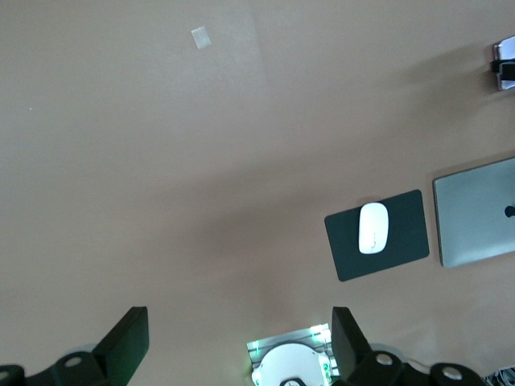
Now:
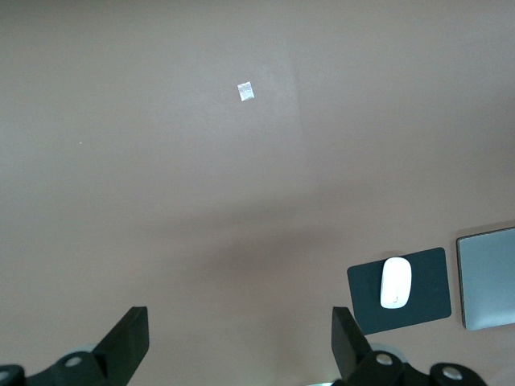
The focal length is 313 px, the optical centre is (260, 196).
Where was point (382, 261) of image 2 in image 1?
[358, 208]
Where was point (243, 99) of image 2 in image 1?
[199, 46]
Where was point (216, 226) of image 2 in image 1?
[186, 185]
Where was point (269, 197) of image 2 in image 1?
[238, 151]
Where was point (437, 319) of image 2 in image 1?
[415, 260]
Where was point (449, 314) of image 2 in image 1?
[427, 254]
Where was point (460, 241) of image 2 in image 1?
[436, 182]
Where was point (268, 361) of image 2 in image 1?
[253, 312]
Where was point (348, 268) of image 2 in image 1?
[325, 218]
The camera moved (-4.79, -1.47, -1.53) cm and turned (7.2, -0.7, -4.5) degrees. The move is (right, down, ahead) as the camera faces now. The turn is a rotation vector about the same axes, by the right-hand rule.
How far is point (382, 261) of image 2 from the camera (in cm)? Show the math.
Same point in image 1: (358, 208)
Lens distortion: small
With the camera's turn undone = (358, 208) rotated by (-7.2, 0.7, 4.5) degrees = (361, 256)
Parallax in x = 361 - 382 = -21 px
Pixels from centre = 361 - 260 = 101 px
Depth = (focal length * move right - pixels from centre * move ahead) / parallax = (313 * (-4.79) - 101 * (-1.53)) / (-21) = (-1499.27 - (-154.53)) / (-21) = -1344.74 / (-21) = 64.0 cm
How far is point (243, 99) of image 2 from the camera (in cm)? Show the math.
Same point in image 1: (199, 46)
Lens distortion: small
With the camera's turn undone = (199, 46) rotated by (-7.2, 0.7, 4.5) degrees = (216, 88)
Parallax in x = 216 - 243 = -27 px
Pixels from centre = 216 - 260 = -44 px
Depth = (focal length * move right - pixels from centre * move ahead) / parallax = (313 * (-4.79) - (-44) * (-1.53)) / (-27) = (-1499.27 - 67.32) / (-27) = -1566.59 / (-27) = 58.0 cm
